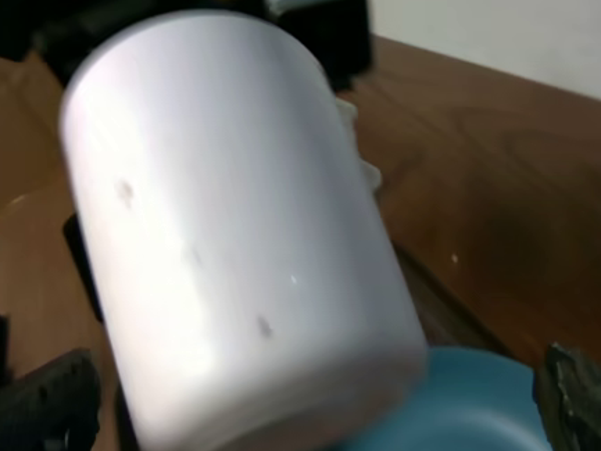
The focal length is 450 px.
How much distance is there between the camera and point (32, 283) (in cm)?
64.4

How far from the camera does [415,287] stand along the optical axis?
1.329ft

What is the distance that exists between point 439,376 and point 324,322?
26.6 centimetres

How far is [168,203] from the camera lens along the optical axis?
8.3 centimetres

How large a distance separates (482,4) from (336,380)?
2.054 feet

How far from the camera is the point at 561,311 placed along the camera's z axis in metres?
0.34

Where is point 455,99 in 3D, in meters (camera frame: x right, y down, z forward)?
(0.208, -0.169, 0.594)

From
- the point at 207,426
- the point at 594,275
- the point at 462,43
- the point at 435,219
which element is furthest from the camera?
the point at 462,43

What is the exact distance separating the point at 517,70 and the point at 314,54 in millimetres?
488

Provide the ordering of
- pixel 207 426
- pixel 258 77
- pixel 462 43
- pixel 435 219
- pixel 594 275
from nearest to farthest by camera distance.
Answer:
pixel 207 426, pixel 258 77, pixel 594 275, pixel 435 219, pixel 462 43

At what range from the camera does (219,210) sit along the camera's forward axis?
3.15 inches

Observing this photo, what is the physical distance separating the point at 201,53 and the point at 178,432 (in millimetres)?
73

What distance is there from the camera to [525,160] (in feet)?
1.55

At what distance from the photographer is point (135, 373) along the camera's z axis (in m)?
0.08

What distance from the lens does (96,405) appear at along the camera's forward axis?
98mm

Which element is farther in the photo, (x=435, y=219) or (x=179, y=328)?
(x=435, y=219)

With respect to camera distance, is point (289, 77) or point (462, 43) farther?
point (462, 43)

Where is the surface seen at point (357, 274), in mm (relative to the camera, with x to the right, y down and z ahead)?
(10, 8, 78)

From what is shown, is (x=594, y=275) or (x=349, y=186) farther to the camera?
(x=594, y=275)

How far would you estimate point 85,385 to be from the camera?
3.68 inches

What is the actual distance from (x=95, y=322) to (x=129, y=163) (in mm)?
507

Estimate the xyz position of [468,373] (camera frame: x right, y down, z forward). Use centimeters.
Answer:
(11.1, 9.8, 29.5)

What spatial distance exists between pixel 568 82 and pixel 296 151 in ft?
1.83
